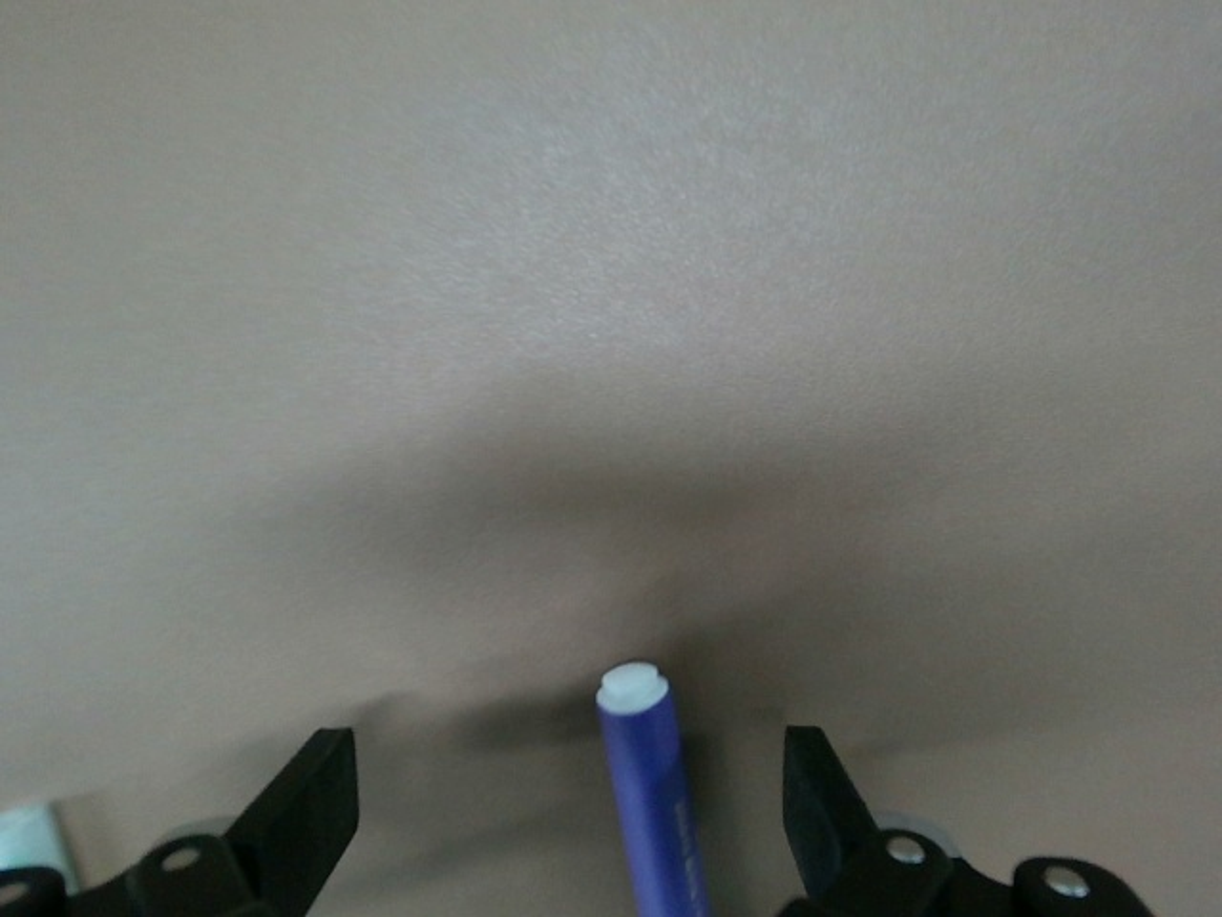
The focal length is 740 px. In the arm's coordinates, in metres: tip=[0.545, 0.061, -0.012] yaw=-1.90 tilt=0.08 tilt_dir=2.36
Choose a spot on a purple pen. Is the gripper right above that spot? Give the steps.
Purple pen: at (650, 805)
Spot straight below the gripper: (570, 746)
Gap right in the image ~ 0.017 m
Gap up in the image ~ -0.004 m
Image right, in the arm's axes = (cos(yaw), sin(yaw)) = (cos(-1.90), sin(-1.90)) = (-0.323, -0.946)
Image up, in the arm's axes = (-sin(yaw), cos(yaw)) = (0.946, -0.323)
Move = gap right * image right + gap up * image up = 0.017 * (-0.323, -0.946) + (-0.004) * (0.946, -0.323) = (-0.009, -0.015) m
Target = tip + move = (0.545, 0.061) + (-0.009, -0.015) = (0.536, 0.046) m
Length of the move = sqrt((-0.009)**2 + (-0.015)**2) = 0.017 m
Lined up (within 0.02 m)? 0.017 < 0.02, so yes
